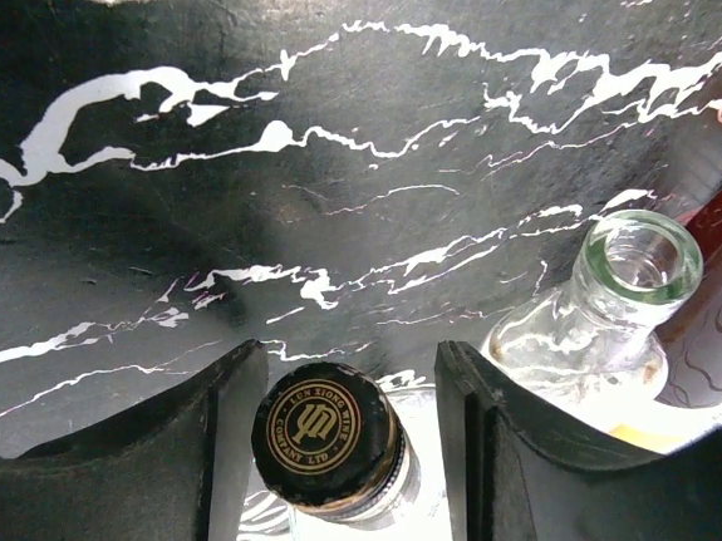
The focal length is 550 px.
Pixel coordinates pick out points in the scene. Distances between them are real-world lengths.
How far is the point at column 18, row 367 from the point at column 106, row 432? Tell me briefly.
Roughly 5.1 centimetres.
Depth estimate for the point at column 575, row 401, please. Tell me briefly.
Looks like 19.2 centimetres.
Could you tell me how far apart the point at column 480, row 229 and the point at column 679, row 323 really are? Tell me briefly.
Straight line: 13.4 centimetres.
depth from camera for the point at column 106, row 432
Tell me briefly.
Roughly 8.1 centimetres.
